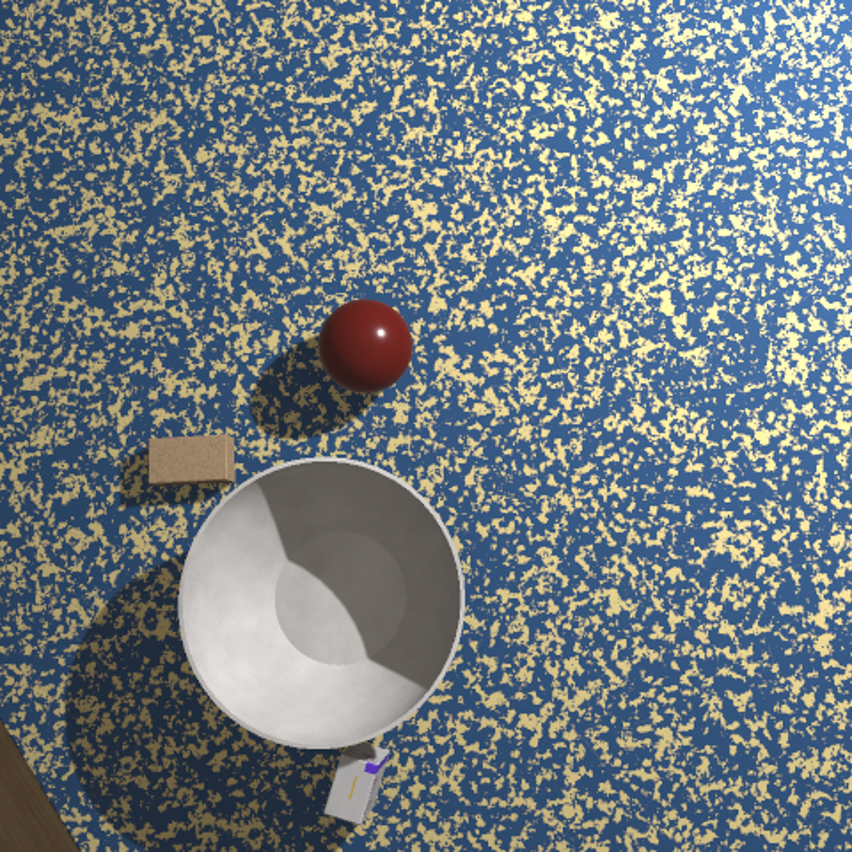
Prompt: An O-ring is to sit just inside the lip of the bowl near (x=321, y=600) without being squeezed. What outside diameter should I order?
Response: ~16.8 centimeters

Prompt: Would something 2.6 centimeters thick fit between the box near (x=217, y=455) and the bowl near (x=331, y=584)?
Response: yes

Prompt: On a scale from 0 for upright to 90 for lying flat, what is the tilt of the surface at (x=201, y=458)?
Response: ~90°

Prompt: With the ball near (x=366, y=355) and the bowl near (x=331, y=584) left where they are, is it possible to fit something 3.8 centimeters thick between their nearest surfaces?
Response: yes

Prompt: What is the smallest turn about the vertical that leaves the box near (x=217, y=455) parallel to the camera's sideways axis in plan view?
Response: ~2°

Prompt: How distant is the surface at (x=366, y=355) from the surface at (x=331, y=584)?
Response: ~15.6 centimeters

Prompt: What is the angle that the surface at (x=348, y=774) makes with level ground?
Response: ~0°

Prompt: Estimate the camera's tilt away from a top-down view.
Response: ~10°

